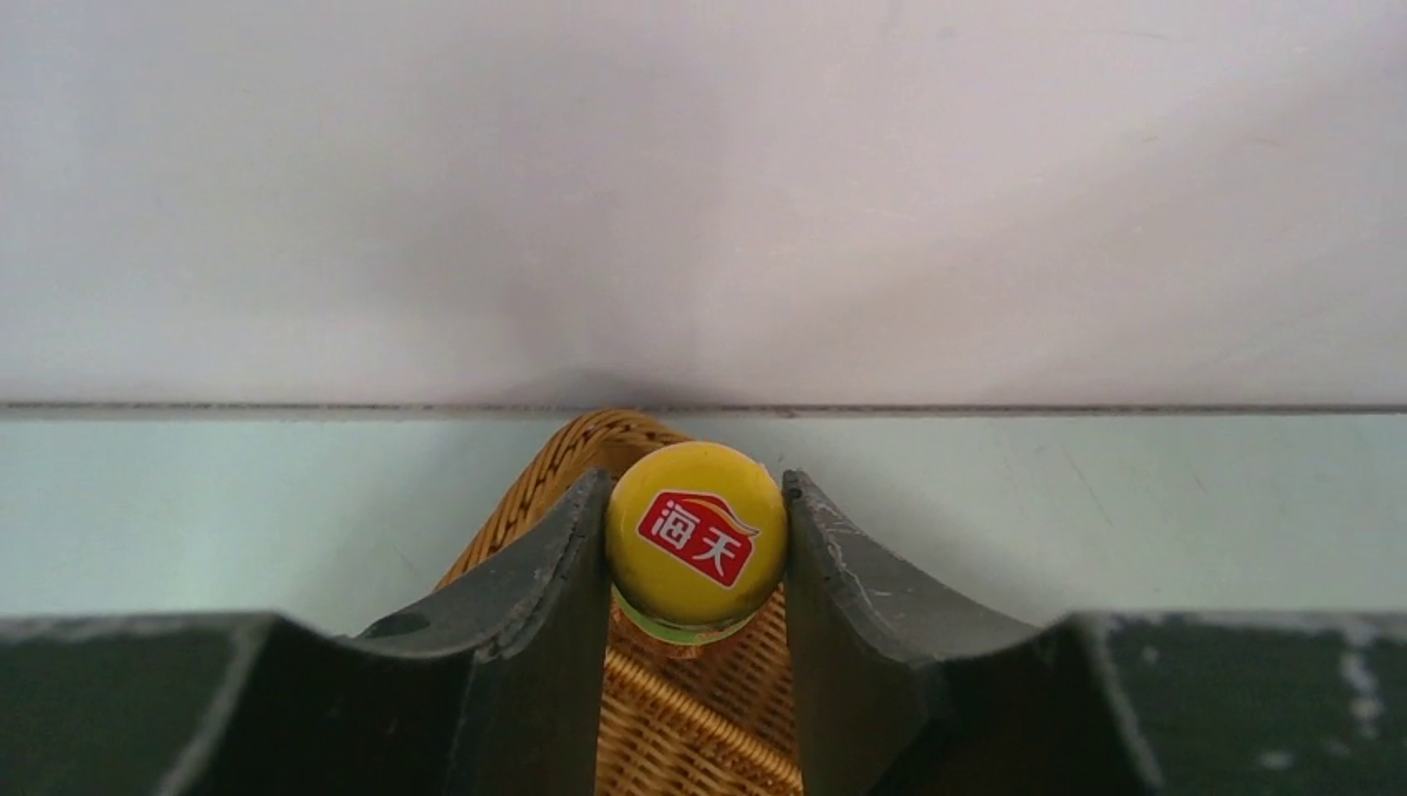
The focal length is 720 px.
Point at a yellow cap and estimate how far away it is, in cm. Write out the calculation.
Location: (696, 514)
Opposite edges: (696, 441), (696, 629)
Size in the image = 629 - 441 = 188 px
Actual size ≈ 3.2 cm
Distance = focal length × actual size / size in the image = 720 × 3.2 / 188 = 12.3 cm
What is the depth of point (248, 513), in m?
0.355
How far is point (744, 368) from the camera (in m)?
0.384
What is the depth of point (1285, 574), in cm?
44.0
